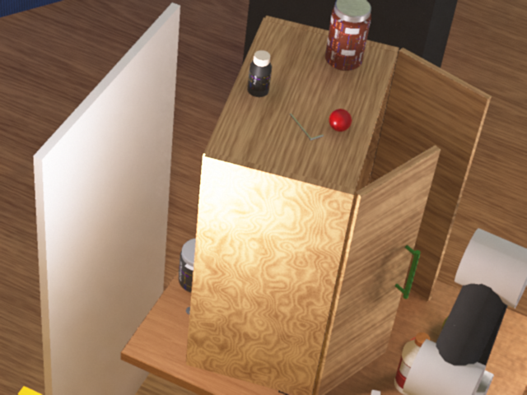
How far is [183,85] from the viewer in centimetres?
456.3

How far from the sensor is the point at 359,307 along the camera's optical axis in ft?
8.383

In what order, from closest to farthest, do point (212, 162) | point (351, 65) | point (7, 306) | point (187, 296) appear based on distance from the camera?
1. point (212, 162)
2. point (351, 65)
3. point (187, 296)
4. point (7, 306)

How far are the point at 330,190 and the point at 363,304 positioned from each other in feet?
1.257

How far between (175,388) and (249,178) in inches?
58.70

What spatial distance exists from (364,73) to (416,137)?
0.234 m

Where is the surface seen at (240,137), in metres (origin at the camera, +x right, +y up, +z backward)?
(-0.043, 0.110, -2.331)

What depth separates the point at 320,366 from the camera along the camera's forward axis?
262.7 centimetres

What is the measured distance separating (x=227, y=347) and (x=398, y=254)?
0.419 metres

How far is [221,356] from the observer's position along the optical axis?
268.3 cm

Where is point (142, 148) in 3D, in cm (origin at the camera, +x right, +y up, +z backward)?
(-27.8, 11.2, -290.6)

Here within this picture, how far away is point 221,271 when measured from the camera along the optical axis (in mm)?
2494

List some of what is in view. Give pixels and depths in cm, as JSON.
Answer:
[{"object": "bottle", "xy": [259, 74], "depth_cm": 237.4}, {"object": "ball", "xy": [340, 120], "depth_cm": 233.8}]

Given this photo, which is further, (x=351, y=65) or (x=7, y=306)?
(x=7, y=306)

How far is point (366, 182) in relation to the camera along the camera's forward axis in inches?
107.07

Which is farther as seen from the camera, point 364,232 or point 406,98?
point 406,98

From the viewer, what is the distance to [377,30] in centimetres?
392.0

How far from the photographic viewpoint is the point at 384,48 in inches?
100.55
